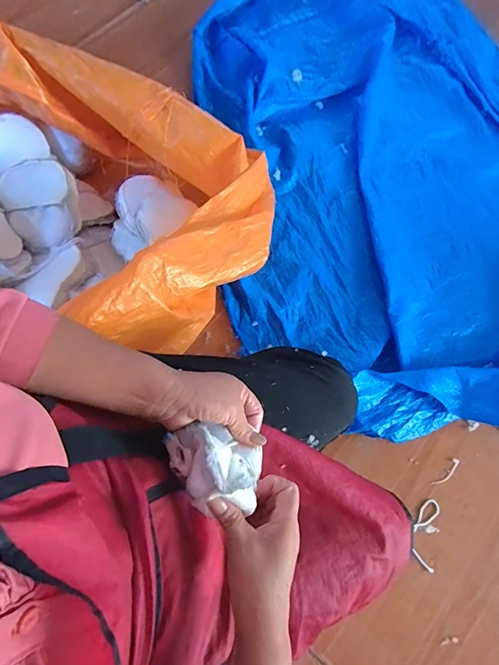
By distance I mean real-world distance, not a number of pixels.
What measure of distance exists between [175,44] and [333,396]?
49.84 inches

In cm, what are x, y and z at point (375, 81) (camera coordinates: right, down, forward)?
(34.9, -68.4, 112.2)

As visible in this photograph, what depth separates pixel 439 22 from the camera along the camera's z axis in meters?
1.211

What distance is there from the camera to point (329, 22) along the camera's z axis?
1214 millimetres

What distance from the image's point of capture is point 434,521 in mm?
775

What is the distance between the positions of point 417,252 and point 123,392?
0.851 m

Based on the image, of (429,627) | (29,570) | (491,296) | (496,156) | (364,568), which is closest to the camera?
(29,570)

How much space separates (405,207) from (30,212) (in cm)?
86.0

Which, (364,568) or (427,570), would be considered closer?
(364,568)

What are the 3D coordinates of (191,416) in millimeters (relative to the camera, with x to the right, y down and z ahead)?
(-58, 87, 386)

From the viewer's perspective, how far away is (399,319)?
0.888 metres

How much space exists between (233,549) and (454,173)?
3.624ft

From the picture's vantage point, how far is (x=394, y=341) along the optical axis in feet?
2.799

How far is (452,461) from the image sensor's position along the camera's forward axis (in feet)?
2.679

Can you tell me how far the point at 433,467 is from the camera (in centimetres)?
80.9

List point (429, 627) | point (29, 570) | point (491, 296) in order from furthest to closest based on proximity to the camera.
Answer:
point (491, 296) > point (429, 627) > point (29, 570)

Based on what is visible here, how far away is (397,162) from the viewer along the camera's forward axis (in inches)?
41.38

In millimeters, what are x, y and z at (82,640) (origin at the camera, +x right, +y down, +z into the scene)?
(-96, 179, 213)

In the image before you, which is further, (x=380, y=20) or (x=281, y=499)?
(x=380, y=20)

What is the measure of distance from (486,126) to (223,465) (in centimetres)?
121.8

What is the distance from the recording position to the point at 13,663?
0.176 m

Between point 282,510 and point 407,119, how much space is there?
111.6cm

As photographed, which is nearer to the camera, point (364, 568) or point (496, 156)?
point (364, 568)
